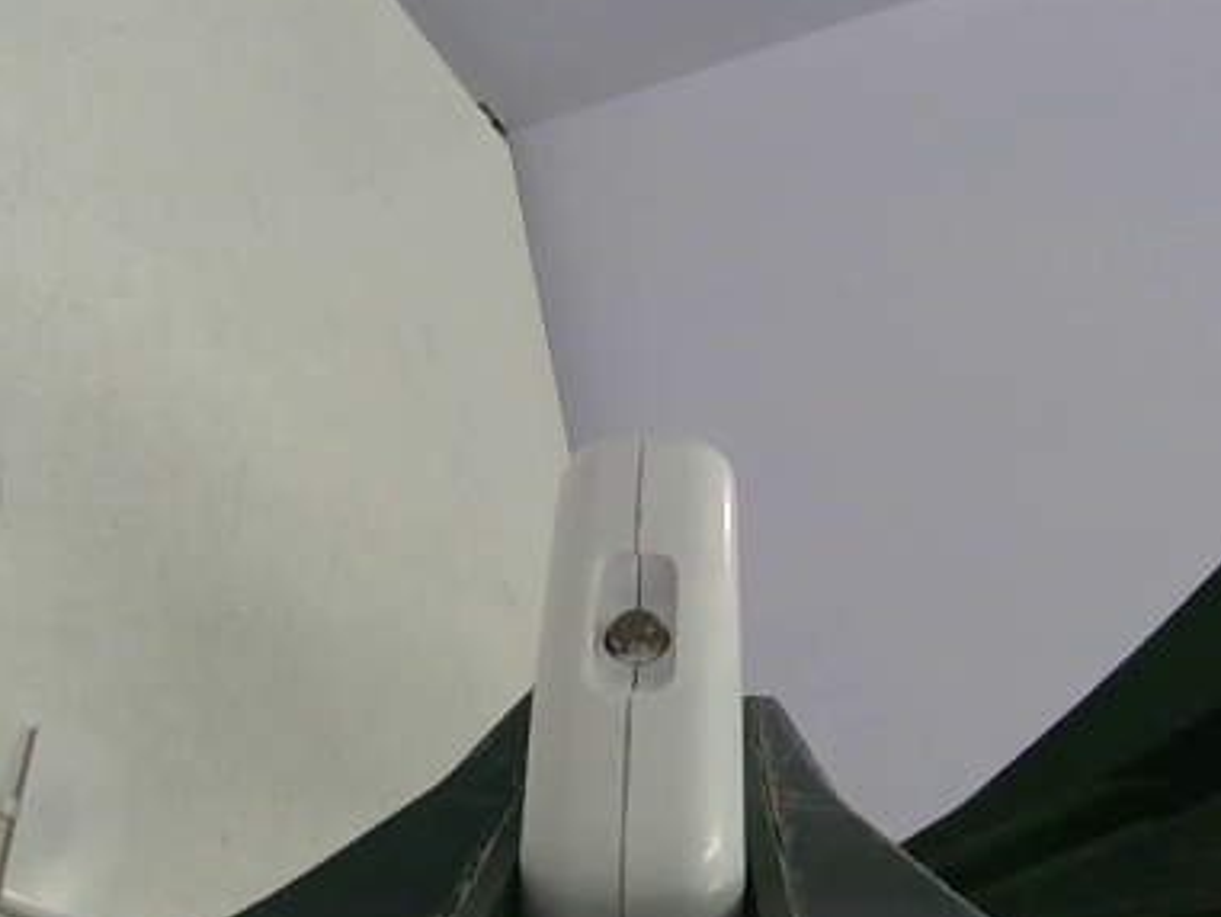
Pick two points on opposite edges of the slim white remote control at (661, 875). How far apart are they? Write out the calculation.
Actual size ≈ 1.6 cm
Edge pixels: (523, 875), (745, 875)
Size in the image = 745 - 523 = 222 px
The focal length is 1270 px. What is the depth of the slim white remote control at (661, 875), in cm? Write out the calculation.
Depth = focal length * actual size / size in the image = 1270 * 1.6 / 222 = 9.2 cm
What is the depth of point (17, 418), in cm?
34.0
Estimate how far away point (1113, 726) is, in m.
0.210
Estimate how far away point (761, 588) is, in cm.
88.5
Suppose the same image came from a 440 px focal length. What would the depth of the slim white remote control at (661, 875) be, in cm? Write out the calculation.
Depth = focal length * actual size / size in the image = 440 * 1.6 / 222 = 3.2 cm
